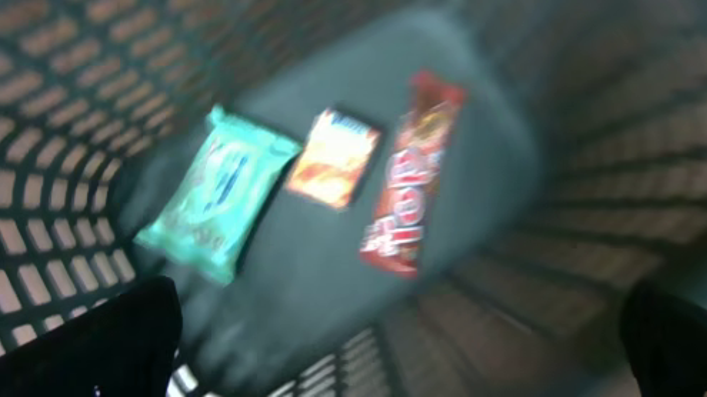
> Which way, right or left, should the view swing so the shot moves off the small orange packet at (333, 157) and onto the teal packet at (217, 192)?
left
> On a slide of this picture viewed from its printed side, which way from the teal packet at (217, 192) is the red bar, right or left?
right
